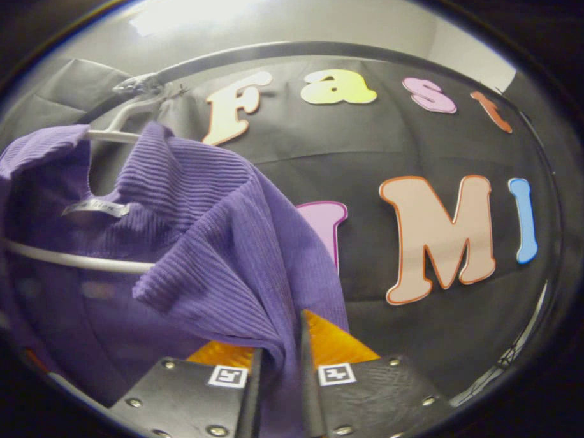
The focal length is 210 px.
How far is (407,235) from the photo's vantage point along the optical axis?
0.37 m

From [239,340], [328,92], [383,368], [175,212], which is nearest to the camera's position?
[383,368]

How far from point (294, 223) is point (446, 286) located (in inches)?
17.17

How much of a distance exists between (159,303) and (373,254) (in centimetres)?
39.2

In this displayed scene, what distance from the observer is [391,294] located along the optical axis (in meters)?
0.37

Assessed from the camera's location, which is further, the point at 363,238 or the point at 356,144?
the point at 356,144

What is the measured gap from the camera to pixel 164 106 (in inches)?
26.56

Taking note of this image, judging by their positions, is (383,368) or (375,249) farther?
(375,249)

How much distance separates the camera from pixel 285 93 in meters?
0.56

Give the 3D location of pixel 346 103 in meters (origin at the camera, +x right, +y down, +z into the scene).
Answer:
(0.169, -0.396, 0.508)

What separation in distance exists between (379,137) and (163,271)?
536mm

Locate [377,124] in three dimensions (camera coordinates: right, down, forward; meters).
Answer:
(0.234, -0.292, 0.465)

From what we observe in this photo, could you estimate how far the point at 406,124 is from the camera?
0.45m

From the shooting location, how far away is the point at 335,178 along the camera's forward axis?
44.0cm

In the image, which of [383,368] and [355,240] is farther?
[355,240]

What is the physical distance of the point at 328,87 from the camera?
1.786 feet

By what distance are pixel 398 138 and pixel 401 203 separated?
217 millimetres

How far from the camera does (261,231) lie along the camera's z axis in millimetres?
129

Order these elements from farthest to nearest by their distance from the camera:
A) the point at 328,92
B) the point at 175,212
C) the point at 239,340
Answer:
the point at 328,92 > the point at 175,212 > the point at 239,340

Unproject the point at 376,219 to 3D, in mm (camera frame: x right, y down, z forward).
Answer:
(178, -1, 402)

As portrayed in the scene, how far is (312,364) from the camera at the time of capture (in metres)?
0.07

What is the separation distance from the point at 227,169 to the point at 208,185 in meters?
0.02

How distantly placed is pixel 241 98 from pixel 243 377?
2.554 ft
